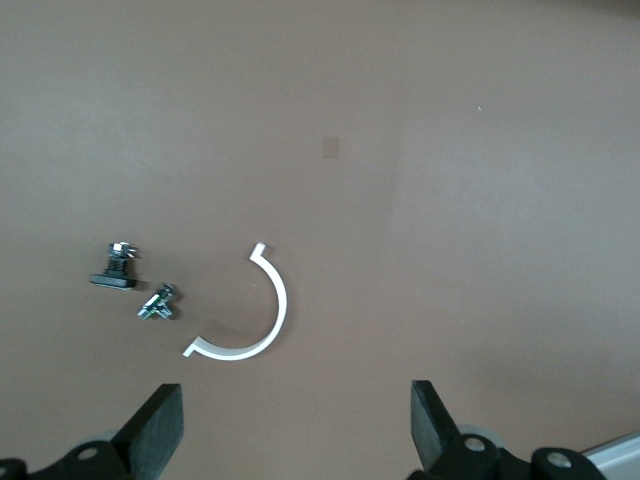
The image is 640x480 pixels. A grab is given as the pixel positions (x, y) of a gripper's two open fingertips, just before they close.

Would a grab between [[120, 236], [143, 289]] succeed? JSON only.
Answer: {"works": false, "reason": "slips"}

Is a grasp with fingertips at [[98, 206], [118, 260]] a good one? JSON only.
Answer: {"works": false, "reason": "finger_hits_object"}

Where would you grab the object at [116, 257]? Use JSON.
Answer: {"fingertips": [[112, 239], [126, 294]]}

